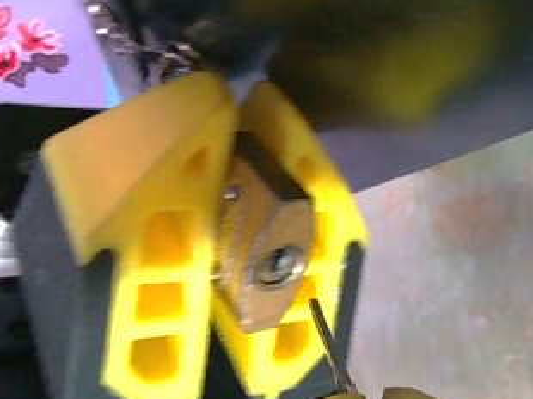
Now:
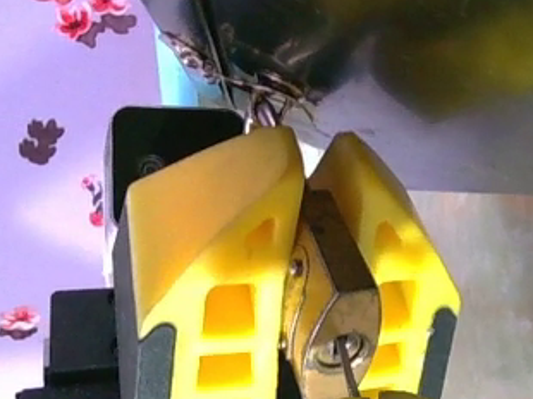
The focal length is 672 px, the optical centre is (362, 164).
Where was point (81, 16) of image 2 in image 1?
[10, 55]
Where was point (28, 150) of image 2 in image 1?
out of view
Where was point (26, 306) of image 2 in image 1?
out of view
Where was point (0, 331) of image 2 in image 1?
out of view
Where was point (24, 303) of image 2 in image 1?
out of view
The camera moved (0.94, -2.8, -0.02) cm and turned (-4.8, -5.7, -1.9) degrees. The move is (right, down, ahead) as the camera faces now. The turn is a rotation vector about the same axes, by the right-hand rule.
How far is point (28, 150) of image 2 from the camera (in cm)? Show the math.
Match in image 1: out of view, so can't triangulate
Depth by eye ≈ 78.9 cm
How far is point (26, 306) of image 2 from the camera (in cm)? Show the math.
Match in image 1: out of view, so can't triangulate
Depth by eye ≈ 75.9 cm
